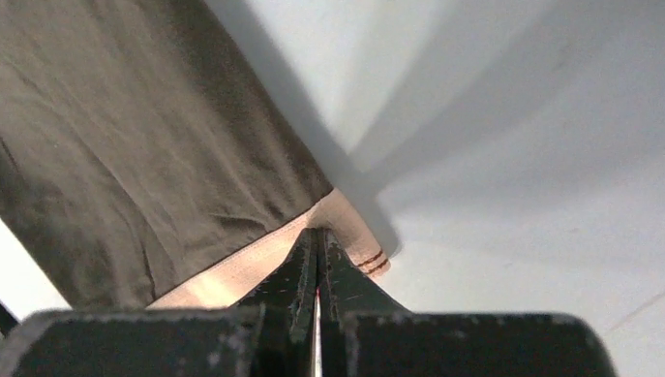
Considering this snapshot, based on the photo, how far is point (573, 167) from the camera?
0.12 meters

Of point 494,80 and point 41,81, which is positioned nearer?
point 494,80

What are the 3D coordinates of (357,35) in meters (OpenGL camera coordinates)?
(0.008, 0.047, -0.127)

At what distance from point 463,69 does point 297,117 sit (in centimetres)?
5.6

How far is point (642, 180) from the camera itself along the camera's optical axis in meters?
0.11

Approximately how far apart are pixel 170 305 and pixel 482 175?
15.4 centimetres

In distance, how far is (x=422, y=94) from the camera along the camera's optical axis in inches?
4.98

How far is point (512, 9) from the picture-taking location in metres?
0.11

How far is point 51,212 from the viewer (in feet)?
0.68

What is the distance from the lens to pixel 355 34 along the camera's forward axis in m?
0.13

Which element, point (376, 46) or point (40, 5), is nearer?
point (376, 46)

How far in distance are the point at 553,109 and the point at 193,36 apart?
0.380ft

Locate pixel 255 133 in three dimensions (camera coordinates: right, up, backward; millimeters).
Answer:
(-27, 19, -146)

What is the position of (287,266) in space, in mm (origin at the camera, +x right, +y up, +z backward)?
(-12, -20, -105)

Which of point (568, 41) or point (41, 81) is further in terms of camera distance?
point (41, 81)

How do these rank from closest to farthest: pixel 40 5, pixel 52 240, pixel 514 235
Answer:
pixel 514 235 → pixel 40 5 → pixel 52 240

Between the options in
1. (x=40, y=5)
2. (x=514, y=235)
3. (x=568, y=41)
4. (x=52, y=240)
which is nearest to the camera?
(x=568, y=41)

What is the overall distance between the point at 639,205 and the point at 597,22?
2.00 inches

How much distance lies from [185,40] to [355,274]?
10.1cm

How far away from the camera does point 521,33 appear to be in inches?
4.37

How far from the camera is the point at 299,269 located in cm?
10.1

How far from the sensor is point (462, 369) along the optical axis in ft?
0.10

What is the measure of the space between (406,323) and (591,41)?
105 millimetres
